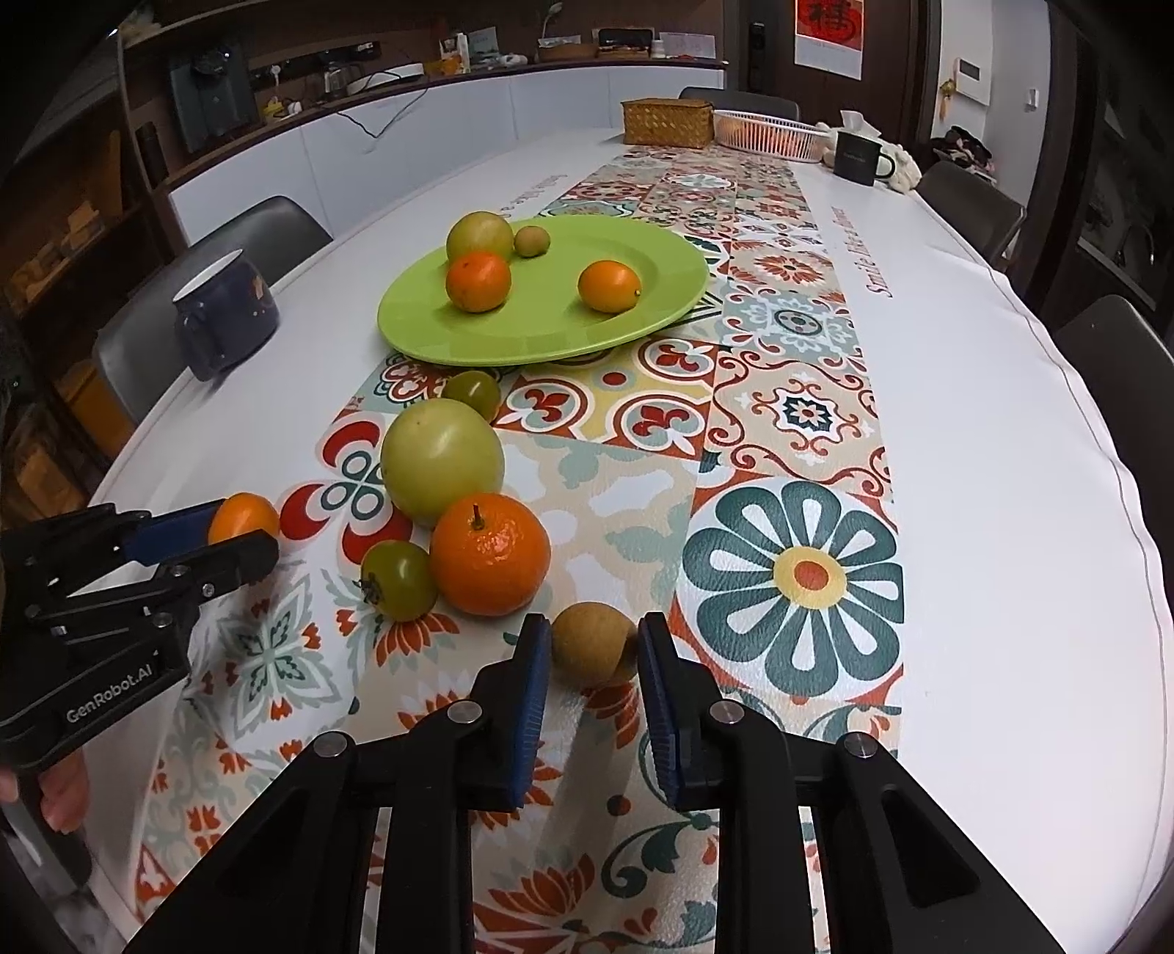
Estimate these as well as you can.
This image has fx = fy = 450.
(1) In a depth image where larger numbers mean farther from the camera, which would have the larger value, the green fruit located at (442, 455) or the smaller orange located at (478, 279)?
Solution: the smaller orange
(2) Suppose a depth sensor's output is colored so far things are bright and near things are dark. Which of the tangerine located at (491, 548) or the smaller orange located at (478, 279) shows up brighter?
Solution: the smaller orange
